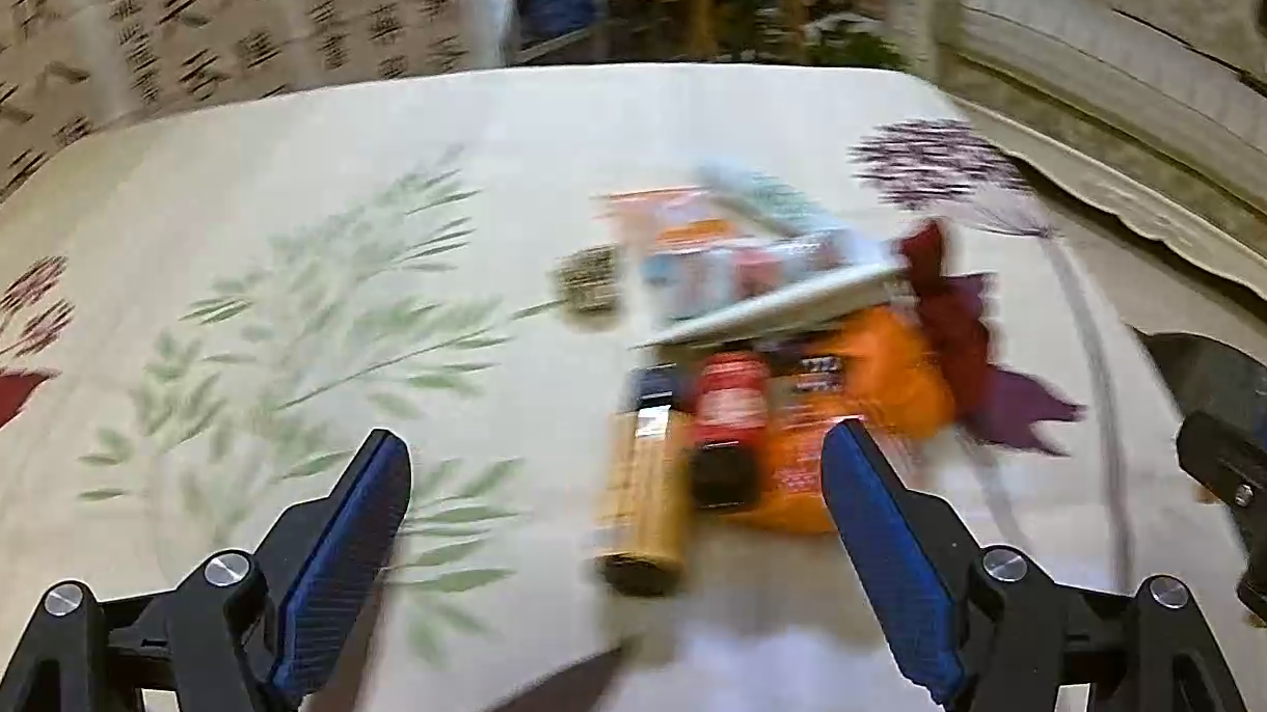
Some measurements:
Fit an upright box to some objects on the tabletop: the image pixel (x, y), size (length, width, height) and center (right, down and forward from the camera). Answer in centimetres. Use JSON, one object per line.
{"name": "red bottle", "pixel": [730, 407], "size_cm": [5.2, 2.0, 3.8], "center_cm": [2.7, 2.4, 18.4]}

